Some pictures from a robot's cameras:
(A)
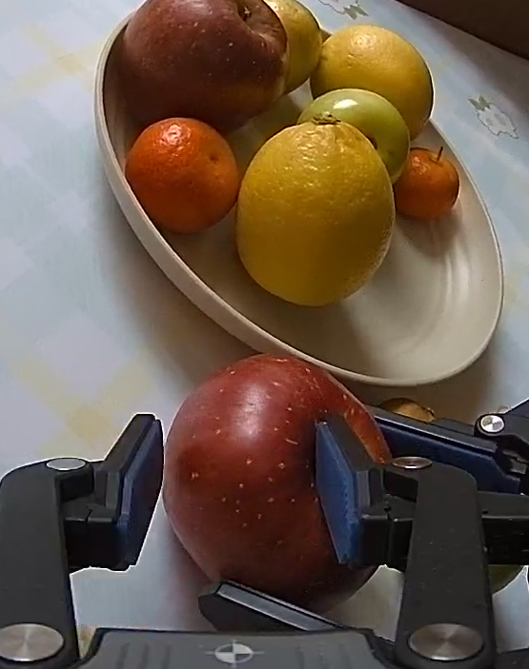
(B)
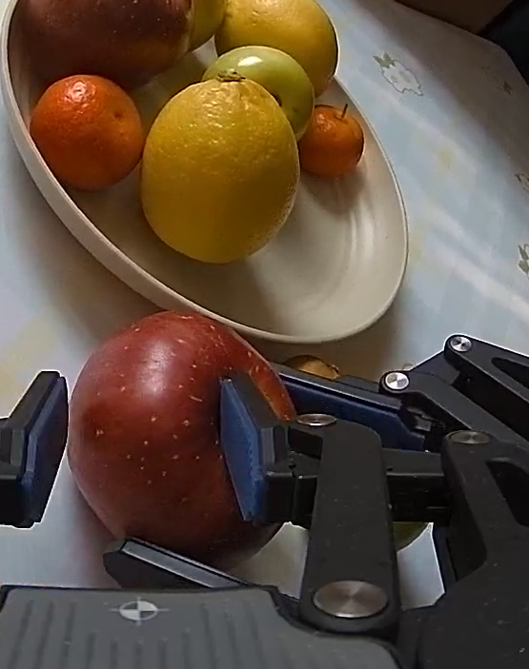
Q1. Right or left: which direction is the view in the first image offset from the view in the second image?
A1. left

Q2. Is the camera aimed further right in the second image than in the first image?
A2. yes

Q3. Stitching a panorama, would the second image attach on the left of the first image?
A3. no

